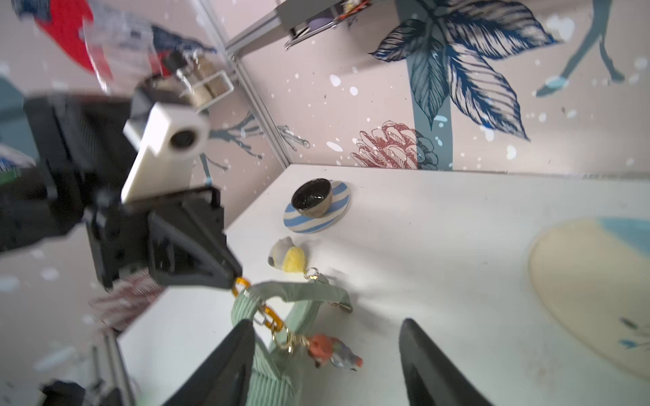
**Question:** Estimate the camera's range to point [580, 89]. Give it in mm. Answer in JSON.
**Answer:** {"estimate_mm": 381}

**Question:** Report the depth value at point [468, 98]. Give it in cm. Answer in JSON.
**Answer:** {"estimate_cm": 47.8}

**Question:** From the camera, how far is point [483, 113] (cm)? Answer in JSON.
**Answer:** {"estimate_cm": 47.9}

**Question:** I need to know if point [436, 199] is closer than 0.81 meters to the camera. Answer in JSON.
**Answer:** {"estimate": true}

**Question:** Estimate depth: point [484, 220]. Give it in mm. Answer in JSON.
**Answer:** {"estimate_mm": 417}

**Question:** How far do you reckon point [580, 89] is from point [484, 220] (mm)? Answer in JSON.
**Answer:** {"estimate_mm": 251}

